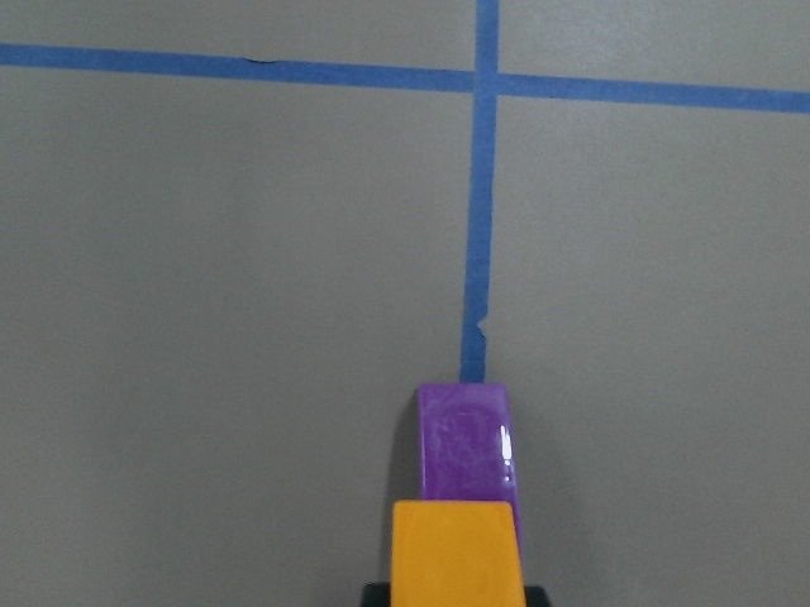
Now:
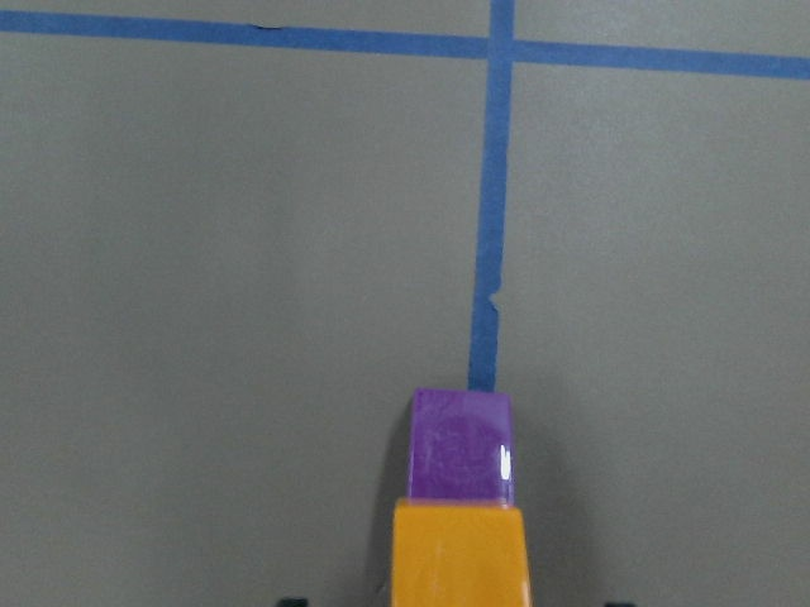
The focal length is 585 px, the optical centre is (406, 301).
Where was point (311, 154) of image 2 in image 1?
[307, 187]
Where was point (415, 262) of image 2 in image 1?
[408, 290]
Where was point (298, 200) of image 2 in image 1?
[295, 232]
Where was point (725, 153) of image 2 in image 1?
[697, 183]
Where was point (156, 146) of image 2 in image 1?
[156, 179]
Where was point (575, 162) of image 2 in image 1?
[556, 193]
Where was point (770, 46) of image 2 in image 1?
[739, 78]
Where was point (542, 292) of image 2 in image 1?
[526, 318]
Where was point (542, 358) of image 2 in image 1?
[527, 380]
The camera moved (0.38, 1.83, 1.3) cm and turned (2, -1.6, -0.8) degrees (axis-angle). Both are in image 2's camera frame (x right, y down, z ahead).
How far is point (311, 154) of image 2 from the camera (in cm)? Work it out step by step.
Match in image 1: (307, 187)
Lens distortion: small
Without the rotation = (307, 187) rotated by (-2, 1.6, 0.8) degrees = (326, 207)
Parallax in y = 207 - 154 = 53 px
Pixels from centre = 207 - 301 = -94 px
Depth = (focal length × move down - pixels from centre × move ahead) / parallax = (585 × 1.83 - (-94) × 1.3) / 53 = (1070.55 - (-122.2)) / 53 = 1192.75 / 53 = 22.5 cm
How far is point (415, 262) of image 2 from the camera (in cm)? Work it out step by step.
Match in image 1: (408, 290)
Lens distortion: small
Without the rotation = (408, 290) rotated by (-2, 1.6, 0.8) degrees = (424, 311)
Parallax in y = 311 - 262 = 49 px
Pixels from centre = 311 - 301 = 10 px
Depth = (focal length × move down - pixels from centre × move ahead) / parallax = (585 × 1.83 - 10 × 1.3) / 49 = (1070.55 - 13) / 49 = 1057.55 / 49 = 21.6 cm
